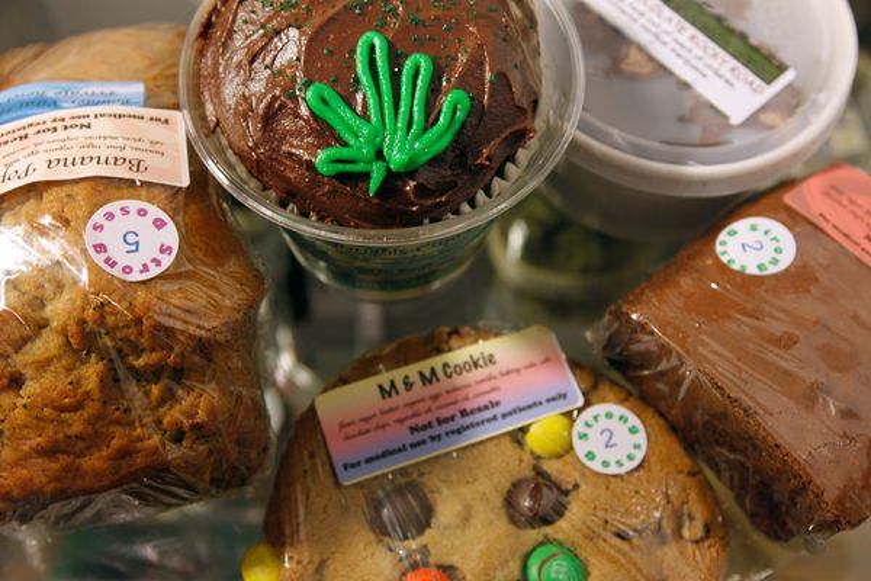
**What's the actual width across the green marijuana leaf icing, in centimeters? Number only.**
3.6

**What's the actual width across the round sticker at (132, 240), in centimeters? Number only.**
1.7

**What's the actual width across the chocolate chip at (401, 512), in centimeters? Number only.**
1.5

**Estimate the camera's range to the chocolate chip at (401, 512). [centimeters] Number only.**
30.5

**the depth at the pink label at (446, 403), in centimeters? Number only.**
31.8

